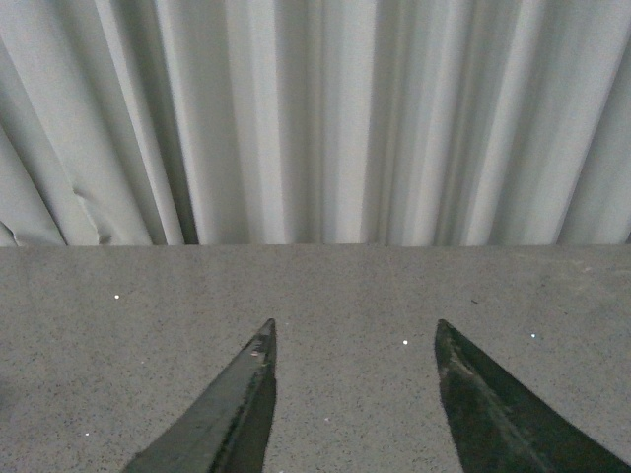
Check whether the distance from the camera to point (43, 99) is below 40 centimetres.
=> no
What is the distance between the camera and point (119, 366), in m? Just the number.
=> 0.458
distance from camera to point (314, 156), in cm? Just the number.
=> 66.6
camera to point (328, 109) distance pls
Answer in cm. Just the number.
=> 61.7
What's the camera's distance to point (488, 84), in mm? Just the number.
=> 590
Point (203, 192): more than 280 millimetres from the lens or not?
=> yes
